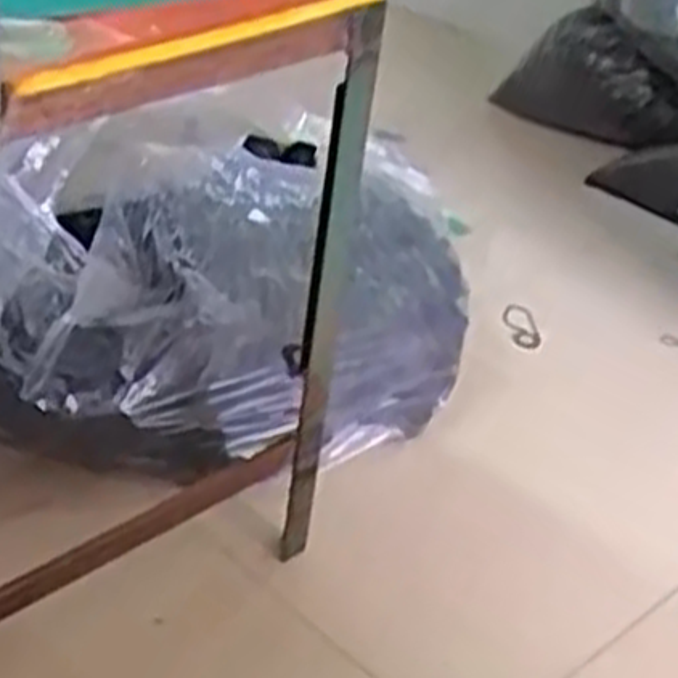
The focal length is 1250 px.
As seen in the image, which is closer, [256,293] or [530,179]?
[256,293]

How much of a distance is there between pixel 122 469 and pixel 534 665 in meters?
0.600

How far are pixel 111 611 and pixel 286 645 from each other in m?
0.215

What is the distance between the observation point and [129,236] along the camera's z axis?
1.935 metres

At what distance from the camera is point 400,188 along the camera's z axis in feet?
6.926

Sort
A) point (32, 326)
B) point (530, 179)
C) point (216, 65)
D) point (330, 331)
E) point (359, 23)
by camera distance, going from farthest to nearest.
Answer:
point (530, 179)
point (32, 326)
point (330, 331)
point (359, 23)
point (216, 65)

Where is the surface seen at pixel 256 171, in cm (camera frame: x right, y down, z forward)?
(-13.1, -26.4, 196.6)

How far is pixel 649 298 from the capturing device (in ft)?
8.007

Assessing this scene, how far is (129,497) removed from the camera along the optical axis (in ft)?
5.308

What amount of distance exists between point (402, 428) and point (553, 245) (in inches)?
37.37

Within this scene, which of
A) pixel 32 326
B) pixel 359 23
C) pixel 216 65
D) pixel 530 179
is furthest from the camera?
pixel 530 179

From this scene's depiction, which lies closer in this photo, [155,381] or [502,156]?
[155,381]

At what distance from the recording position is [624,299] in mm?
2495

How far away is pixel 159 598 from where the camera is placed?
1.491m

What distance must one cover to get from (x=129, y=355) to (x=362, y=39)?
627mm

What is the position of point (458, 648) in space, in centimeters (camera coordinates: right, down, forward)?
(16.8, 43.5, 176.0)

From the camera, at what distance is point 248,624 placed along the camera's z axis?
1496 mm

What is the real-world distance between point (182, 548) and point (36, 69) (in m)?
0.746

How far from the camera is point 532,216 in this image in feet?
8.634

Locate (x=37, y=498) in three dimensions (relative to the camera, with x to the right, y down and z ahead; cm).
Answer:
(-40.2, 21.3, 164.0)

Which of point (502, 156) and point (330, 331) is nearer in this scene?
point (330, 331)

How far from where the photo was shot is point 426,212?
212.9cm

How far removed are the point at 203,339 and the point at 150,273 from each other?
20.5 cm
